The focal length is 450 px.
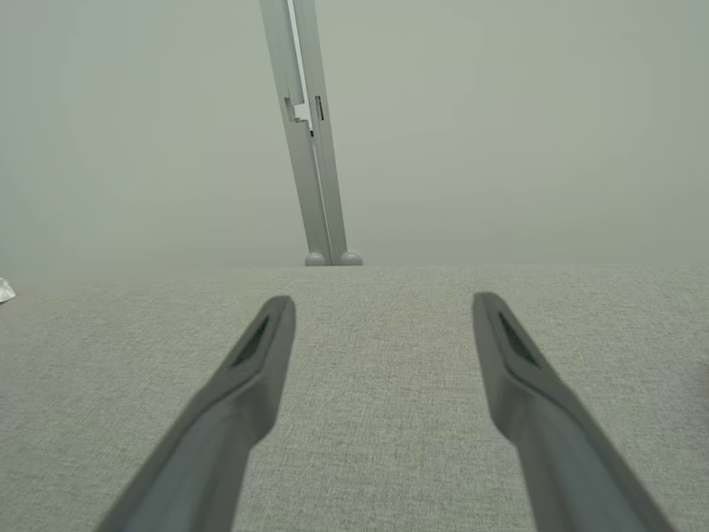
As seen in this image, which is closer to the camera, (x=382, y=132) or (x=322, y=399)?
(x=322, y=399)

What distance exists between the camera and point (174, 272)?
511mm

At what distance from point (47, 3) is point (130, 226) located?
1.247ft

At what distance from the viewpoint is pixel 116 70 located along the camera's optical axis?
725mm

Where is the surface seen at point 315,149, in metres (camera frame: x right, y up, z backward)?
(-0.062, 0.187, -0.719)

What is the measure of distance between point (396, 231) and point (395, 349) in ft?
1.464

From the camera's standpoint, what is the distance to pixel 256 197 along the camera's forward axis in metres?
0.778

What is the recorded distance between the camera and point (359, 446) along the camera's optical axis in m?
0.250

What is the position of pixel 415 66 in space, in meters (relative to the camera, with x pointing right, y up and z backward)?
(0.087, 0.282, -0.629)

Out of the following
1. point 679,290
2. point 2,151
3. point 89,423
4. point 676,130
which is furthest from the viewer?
point 2,151

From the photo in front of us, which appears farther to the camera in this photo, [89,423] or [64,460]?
[89,423]

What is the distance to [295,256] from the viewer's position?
81.9 cm

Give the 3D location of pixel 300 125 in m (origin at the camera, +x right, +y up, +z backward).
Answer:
(-0.085, 0.222, -0.706)

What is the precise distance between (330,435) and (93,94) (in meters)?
0.756

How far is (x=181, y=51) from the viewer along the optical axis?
68.9 cm

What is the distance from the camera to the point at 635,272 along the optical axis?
401mm

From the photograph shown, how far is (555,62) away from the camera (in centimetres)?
58.8

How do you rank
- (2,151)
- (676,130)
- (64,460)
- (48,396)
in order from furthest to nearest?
(2,151) > (676,130) > (48,396) > (64,460)

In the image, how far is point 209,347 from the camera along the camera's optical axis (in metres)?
0.353

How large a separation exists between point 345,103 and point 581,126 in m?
0.340

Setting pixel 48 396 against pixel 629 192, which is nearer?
pixel 48 396

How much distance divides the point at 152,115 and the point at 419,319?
626 mm

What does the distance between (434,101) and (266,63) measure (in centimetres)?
25.8
